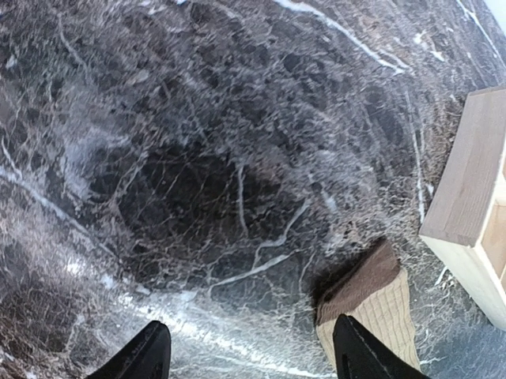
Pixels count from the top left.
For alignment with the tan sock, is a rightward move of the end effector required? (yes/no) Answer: Yes.
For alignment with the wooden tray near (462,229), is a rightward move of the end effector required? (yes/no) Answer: Yes.
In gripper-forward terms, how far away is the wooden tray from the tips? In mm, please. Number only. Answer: 58
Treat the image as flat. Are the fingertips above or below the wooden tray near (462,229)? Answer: Below.
